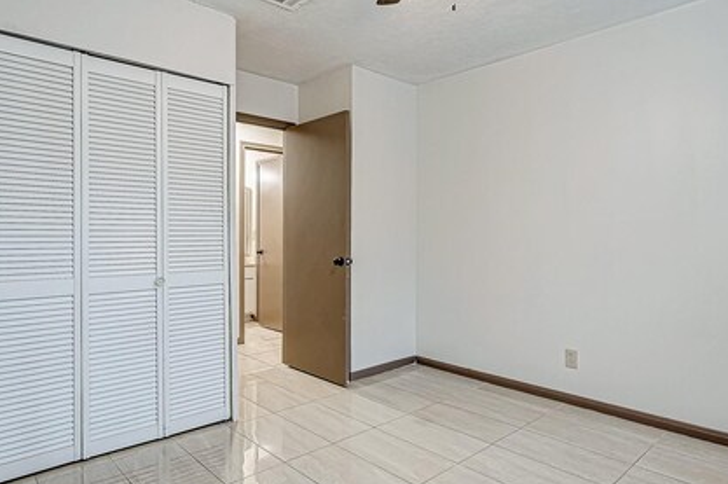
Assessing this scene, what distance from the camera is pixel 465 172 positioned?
12.7 ft

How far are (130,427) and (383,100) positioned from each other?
299 cm

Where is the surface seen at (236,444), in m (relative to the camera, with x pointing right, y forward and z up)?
(-0.72, 2.72, -1.15)

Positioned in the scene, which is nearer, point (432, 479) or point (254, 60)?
point (432, 479)

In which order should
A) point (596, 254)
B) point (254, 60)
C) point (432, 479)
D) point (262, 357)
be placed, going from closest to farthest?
point (432, 479) → point (596, 254) → point (254, 60) → point (262, 357)

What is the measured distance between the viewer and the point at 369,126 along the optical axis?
3873 millimetres

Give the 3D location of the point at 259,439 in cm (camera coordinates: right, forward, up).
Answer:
(-60, 278, -115)

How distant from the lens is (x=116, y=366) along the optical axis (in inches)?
102

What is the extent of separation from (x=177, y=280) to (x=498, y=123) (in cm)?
259

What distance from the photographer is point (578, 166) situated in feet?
10.3

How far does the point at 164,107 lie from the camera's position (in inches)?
107

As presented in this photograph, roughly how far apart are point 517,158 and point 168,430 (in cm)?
298

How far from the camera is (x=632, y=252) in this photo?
291 cm

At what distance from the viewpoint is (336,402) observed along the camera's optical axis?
334cm

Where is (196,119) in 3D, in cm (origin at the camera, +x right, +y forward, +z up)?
(-100, 284, 74)

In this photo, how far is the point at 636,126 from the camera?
287 cm

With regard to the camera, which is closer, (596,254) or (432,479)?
(432,479)

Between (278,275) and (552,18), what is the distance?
13.0ft

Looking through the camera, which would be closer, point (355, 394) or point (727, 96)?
point (727, 96)

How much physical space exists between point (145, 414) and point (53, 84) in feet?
5.96

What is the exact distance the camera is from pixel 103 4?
97.2 inches

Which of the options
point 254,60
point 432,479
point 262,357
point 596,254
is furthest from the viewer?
point 262,357

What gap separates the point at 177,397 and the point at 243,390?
0.87 metres
